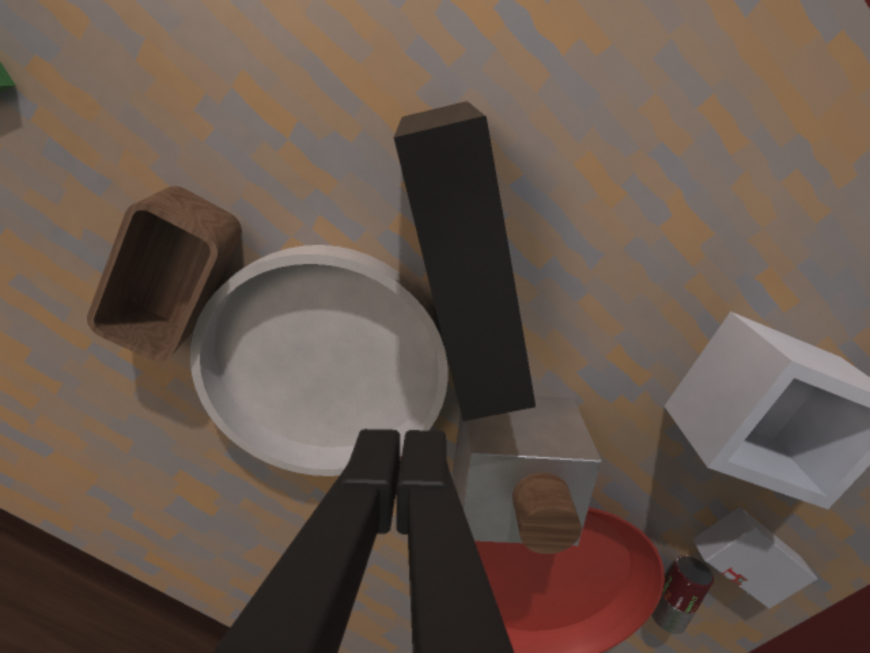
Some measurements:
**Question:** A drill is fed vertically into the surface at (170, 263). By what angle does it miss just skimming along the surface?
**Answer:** About 90 degrees

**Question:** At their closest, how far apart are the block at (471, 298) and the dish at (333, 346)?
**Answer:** About 0.5 centimetres

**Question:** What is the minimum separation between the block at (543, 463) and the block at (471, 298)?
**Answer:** About 3.7 centimetres

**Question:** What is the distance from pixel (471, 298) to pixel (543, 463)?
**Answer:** About 11.2 centimetres

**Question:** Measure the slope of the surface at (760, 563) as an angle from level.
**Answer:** About 0 degrees

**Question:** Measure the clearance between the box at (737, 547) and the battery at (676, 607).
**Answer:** About 0.7 centimetres

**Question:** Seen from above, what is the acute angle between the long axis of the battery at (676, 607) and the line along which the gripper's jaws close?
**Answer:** About 80 degrees

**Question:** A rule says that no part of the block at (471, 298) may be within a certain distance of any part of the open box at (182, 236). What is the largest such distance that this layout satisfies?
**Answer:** About 9.4 centimetres

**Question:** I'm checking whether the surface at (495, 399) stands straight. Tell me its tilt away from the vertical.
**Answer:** About 90 degrees

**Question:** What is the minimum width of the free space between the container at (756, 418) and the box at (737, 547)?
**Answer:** About 5.2 centimetres

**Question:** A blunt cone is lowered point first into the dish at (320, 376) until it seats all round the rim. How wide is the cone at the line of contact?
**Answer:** About 12.7 centimetres

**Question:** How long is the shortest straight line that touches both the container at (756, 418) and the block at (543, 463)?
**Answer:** About 5.7 centimetres

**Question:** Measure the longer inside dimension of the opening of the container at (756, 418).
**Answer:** About 6.5 centimetres

